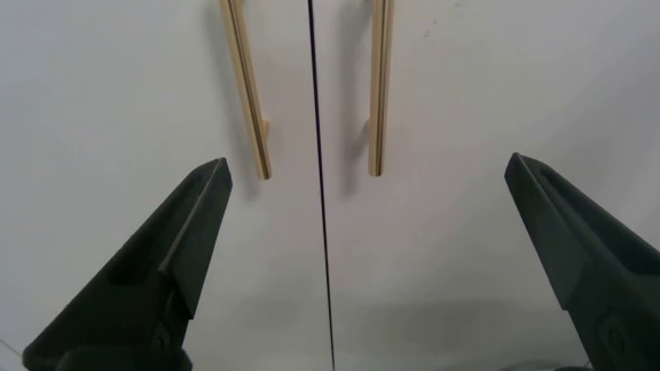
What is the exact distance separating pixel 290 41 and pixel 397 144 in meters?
0.092

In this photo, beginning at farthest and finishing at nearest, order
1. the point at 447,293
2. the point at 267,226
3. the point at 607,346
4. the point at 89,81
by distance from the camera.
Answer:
the point at 447,293, the point at 267,226, the point at 89,81, the point at 607,346

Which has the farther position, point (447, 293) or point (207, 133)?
point (447, 293)

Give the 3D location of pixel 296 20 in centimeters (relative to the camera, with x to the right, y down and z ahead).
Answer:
(-1.7, -8.3, 18.6)

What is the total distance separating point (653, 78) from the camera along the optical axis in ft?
0.697

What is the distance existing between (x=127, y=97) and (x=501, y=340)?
48.9 centimetres

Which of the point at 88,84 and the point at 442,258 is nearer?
the point at 88,84

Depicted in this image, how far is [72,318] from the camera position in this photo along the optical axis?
0.071 metres

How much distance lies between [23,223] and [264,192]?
18.1 centimetres

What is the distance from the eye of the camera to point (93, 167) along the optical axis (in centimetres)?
24.4

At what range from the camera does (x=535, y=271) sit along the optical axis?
355 mm

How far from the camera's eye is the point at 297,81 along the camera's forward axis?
0.686 feet

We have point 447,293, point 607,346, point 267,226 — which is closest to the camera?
point 607,346

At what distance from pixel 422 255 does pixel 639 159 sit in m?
0.179

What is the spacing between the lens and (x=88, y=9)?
0.191 metres

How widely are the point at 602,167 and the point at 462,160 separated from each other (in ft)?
0.359

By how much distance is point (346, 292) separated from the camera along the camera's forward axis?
0.363 metres

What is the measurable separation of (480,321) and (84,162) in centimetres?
41.7

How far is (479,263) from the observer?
1.111ft

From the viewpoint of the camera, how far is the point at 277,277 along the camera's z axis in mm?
338

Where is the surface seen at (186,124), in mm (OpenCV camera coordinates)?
(-86, -37, 222)

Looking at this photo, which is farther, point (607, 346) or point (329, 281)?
point (329, 281)

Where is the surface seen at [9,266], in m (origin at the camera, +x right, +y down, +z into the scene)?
(-0.264, 0.067, 0.309)
